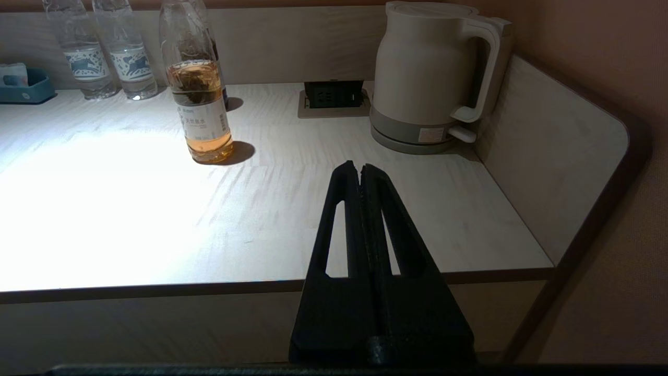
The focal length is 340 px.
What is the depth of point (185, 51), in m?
0.40
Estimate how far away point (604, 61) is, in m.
0.29
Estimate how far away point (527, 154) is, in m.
0.38
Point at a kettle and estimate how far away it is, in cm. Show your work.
Location: (425, 59)
Opposite edges: (376, 68), (498, 90)
Span in pixels = √((498 - 376)² + (90 - 68)²) = 124 px
Real span ≈ 16.7 cm
Depth = focal length × real span / span in pixels = 340 × 16.7 / 124 = 45.8 cm
